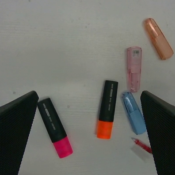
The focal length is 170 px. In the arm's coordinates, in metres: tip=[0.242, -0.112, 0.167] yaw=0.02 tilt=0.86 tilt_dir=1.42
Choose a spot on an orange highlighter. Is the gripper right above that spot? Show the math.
Orange highlighter: pixel (106, 108)
Spot straight below the gripper: (72, 87)
Error right in the picture ≈ 0.058 m
Error up in the picture ≈ -0.036 m
Picture right, in the arm's axes = (cos(yaw), sin(yaw)) = (cos(0.02), sin(0.02)) = (1.000, 0.020)
Picture up, in the arm's axes = (-sin(yaw), cos(yaw)) = (-0.020, 1.000)
Move = error right × picture right + error up × picture up = 0.058 × (1.000, 0.020) + (-0.036) × (-0.020, 1.000) = (0.059, -0.035) m
New position = tip + move = (0.242, -0.112) + (0.059, -0.035) = (0.301, -0.147) m
Distance to move = √(0.059² + (-0.035)²) = 0.069 m
Lined up (within 0.02 m)? 0.069 ≥ 0.02, so no
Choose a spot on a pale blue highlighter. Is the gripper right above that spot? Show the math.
Pale blue highlighter: pixel (134, 112)
Spot straight below the gripper: (72, 87)
Error right in the picture ≈ 0.112 m
Error up in the picture ≈ -0.046 m
Picture right, in the arm's axes = (cos(yaw), sin(yaw)) = (cos(0.02), sin(0.02)) = (1.000, 0.020)
Picture up, in the arm's axes = (-sin(yaw), cos(yaw)) = (-0.020, 1.000)
Move = error right × picture right + error up × picture up = 0.112 × (1.000, 0.020) + (-0.046) × (-0.020, 1.000) = (0.113, -0.044) m
New position = tip + move = (0.242, -0.112) + (0.113, -0.044) = (0.355, -0.156) m
Distance to move = √(0.113² + (-0.044)²) = 0.121 m
Lined up (within 0.02 m)? 0.121 ≥ 0.02, so no
